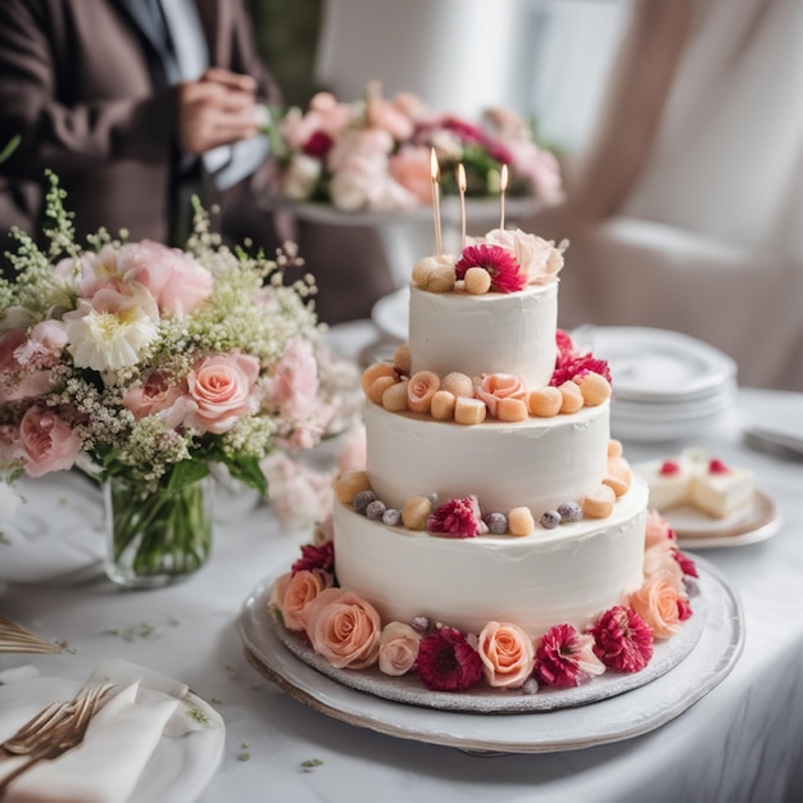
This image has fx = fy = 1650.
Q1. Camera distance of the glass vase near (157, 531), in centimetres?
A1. Approximately 146.1 centimetres.

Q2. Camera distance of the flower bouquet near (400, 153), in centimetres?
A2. Approximately 199.4 centimetres.

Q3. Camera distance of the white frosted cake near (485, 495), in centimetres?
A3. Approximately 126.3 centimetres.

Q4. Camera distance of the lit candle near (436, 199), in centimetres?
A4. Approximately 127.1 centimetres.

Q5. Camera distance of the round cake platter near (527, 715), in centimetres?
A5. Approximately 121.2 centimetres.

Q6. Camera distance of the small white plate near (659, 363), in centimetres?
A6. Approximately 181.7 centimetres.

